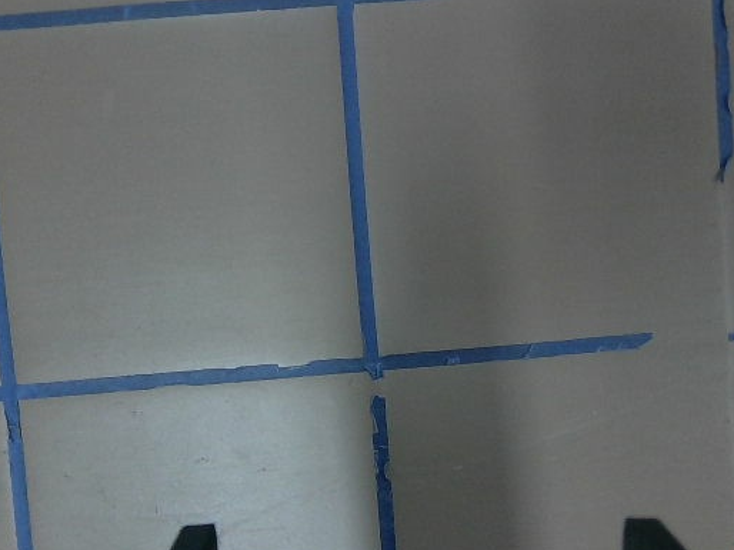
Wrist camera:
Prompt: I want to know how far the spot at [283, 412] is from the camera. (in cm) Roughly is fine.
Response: 43

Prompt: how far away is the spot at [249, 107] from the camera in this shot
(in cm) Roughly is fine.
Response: 43

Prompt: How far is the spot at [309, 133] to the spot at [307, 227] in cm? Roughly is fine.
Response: 6

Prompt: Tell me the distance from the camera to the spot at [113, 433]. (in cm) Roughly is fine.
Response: 43

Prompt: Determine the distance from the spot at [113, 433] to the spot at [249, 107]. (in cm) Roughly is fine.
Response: 23

